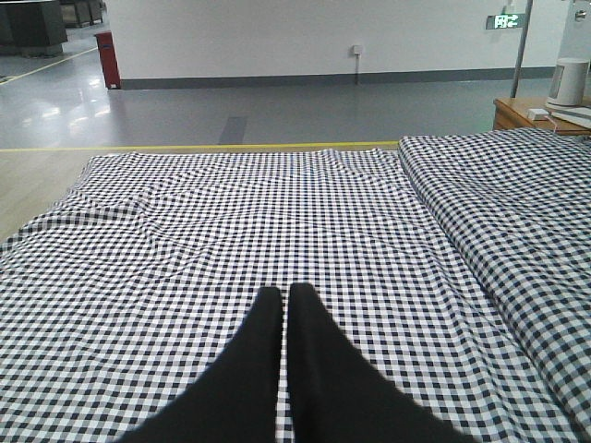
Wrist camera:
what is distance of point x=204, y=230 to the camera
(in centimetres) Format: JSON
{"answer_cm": 105.8}

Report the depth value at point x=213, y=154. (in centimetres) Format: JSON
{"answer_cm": 152.4}

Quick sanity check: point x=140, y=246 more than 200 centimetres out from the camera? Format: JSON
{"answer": false}

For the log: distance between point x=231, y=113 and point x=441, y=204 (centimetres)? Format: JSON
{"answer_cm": 298.1}

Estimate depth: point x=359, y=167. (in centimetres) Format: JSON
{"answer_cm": 137.2}

